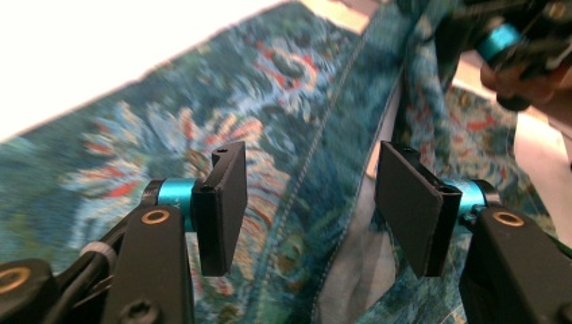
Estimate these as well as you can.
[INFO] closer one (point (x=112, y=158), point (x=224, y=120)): point (x=112, y=158)
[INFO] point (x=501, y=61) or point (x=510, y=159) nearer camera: point (x=501, y=61)
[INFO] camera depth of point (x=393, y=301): 14.8 cm
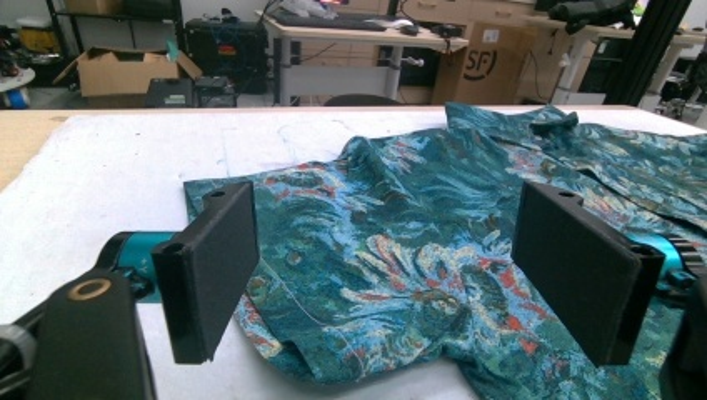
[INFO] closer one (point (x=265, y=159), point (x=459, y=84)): point (x=265, y=159)
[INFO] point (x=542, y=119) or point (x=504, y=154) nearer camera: point (x=504, y=154)
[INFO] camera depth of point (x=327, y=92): 195.1 cm
